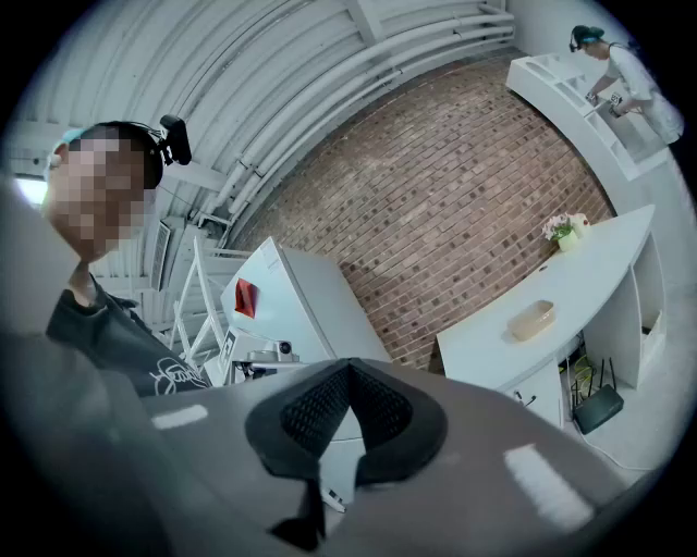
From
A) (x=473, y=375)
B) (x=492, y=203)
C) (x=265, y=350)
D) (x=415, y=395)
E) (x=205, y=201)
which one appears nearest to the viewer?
(x=415, y=395)

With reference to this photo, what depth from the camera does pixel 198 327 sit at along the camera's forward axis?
1306 mm

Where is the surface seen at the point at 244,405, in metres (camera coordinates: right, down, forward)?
(-0.042, 0.051, 0.049)

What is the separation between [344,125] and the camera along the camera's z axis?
3.673 feet

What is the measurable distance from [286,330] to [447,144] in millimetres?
1420

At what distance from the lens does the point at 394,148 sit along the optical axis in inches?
38.09

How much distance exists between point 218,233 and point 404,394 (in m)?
2.20

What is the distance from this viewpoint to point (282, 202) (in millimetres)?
1367

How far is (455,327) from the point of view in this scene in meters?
0.79

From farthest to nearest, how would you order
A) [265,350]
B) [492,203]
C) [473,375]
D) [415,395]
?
[492,203]
[473,375]
[265,350]
[415,395]

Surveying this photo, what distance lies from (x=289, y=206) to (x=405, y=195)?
0.97 meters

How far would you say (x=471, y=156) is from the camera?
770 mm

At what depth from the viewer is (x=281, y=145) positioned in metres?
1.04

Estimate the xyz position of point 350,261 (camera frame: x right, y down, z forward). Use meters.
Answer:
(0.005, -0.110, 1.109)

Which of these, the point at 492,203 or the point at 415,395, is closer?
the point at 415,395

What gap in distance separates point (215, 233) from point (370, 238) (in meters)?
1.74

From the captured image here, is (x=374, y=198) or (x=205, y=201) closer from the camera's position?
(x=374, y=198)

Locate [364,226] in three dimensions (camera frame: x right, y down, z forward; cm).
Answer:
(9.9, -34.1, 106.8)

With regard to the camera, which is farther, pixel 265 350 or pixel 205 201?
pixel 205 201

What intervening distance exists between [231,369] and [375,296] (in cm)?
93.0

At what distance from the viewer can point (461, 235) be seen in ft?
2.73

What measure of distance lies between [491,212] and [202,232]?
243.5 centimetres

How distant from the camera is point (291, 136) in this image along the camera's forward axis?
1006mm
